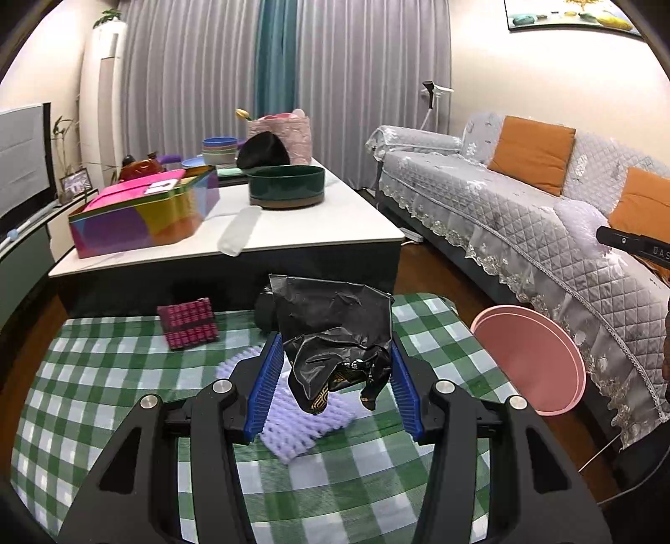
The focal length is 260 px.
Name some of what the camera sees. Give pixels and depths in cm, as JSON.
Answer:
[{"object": "crumpled black wrapper", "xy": [335, 331], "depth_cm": 11.8}]

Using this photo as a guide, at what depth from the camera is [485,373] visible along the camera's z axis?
0.834 feet

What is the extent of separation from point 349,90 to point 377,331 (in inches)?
87.50

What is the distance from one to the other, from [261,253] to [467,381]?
0.288m

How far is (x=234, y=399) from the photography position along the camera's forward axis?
70 millimetres

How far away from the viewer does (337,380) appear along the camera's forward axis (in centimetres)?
10.4

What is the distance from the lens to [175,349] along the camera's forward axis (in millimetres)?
277

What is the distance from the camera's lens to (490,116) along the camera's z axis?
1.314 metres

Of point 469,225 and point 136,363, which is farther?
point 469,225

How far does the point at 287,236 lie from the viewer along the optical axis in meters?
0.325

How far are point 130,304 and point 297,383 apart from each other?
344mm

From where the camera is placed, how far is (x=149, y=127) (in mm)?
1444

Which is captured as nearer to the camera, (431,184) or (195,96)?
(431,184)

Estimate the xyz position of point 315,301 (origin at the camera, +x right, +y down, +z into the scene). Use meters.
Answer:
(-0.009, 0.014, 0.124)

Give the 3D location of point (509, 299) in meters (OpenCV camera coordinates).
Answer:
(0.572, 0.087, 0.704)

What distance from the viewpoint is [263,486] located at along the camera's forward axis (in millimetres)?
154

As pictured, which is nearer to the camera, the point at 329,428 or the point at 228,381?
the point at 228,381

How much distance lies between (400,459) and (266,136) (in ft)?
2.478
